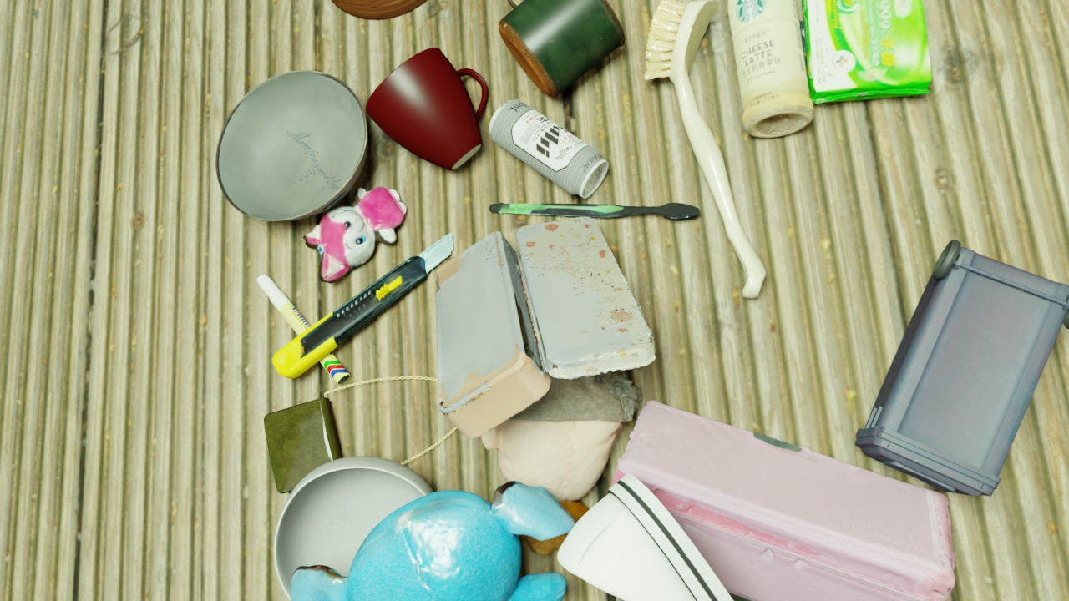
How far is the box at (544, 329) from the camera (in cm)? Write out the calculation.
Endpoints: (438, 393), (640, 307)
True span ≈ 16.8 cm
Span in the image = √((640 − 438)² + (393 − 307)²) = 220 px
Focal length ≈ 770 px
Depth = focal length × true span ÷ span in the image = 770 × 16.8 ÷ 220 = 58.8 cm
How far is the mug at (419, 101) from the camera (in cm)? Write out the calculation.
Endpoints: (383, 79), (481, 145)
True span ≈ 10.7 cm
Span in the image = √((481 − 383)² + (145 − 79)²) = 118 px
Depth = focal length × true span ÷ span in the image = 770 × 10.7 ÷ 118 = 69.8 cm
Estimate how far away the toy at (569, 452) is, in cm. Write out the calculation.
Endpoints: (622, 371), (554, 497)
True span ≈ 11.4 cm
Span in the image = √((622 − 554)² + (497 − 371)²) = 143 px
Depth = focal length × true span ÷ span in the image = 770 × 11.4 ÷ 143 = 61.4 cm
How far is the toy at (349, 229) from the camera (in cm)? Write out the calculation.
Endpoints: (321, 265), (406, 206)
True span ≈ 9.5 cm
Span in the image = √((406 − 321)² + (265 − 206)²) = 103 px
Depth = focal length × true span ÷ span in the image = 770 × 9.5 ÷ 103 = 71.0 cm
